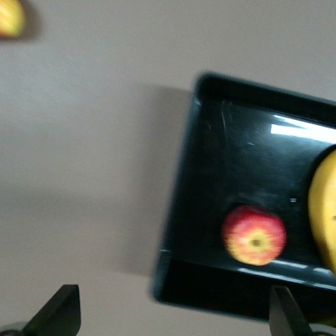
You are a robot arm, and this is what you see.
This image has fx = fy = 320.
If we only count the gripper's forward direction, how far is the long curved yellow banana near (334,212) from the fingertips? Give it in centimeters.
Depth-wise, along the approach, the long curved yellow banana near (334,212) lies in front of the fingers by 22.8 centimeters.
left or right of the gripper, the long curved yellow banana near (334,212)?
The lateral correction needed for the long curved yellow banana near (334,212) is to the right.
